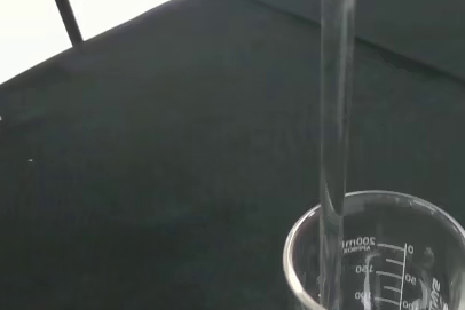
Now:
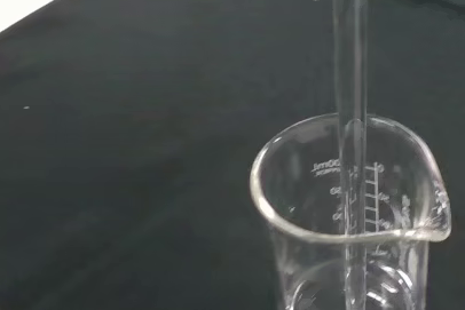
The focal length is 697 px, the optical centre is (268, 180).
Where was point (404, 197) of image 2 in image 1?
[434, 281]
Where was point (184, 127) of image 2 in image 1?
[193, 189]
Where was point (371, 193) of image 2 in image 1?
[397, 274]
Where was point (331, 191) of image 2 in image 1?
[356, 269]
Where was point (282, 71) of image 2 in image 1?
[293, 137]
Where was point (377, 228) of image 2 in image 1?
out of view
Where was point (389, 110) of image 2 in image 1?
[403, 183]
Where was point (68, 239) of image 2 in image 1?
[68, 303]
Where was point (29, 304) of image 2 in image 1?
out of view
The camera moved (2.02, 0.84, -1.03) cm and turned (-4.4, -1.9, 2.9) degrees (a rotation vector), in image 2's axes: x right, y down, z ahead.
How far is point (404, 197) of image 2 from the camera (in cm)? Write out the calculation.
In image 1: (434, 281)
Lens distortion: small
Corrected for the turn = (434, 281) rotated by (4.4, 1.9, -2.9) degrees = (461, 218)
Disparity in x = 461 - 404 = 57 px
Pixels from centre = 461 - 268 = 193 px
Depth = (focal length × move right - pixels from centre × move ahead) / disparity = (697 × 2.02 - 193 × (-1.03)) / 57 = (1407.94 - (-198.79)) / 57 = 1606.73 / 57 = 28.2 cm
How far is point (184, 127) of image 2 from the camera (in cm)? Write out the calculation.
In image 1: (193, 189)
Lens distortion: small
Corrected for the turn = (193, 189) rotated by (4.4, 1.9, -2.9) degrees = (215, 139)
Disparity in x = 215 - 184 = 31 px
Pixels from centre = 215 - 268 = -53 px
Depth = (focal length × move right - pixels from centre × move ahead) / disparity = (697 × 2.02 - (-53) × (-1.03)) / 31 = (1407.94 - 54.59) / 31 = 1353.35 / 31 = 43.7 cm
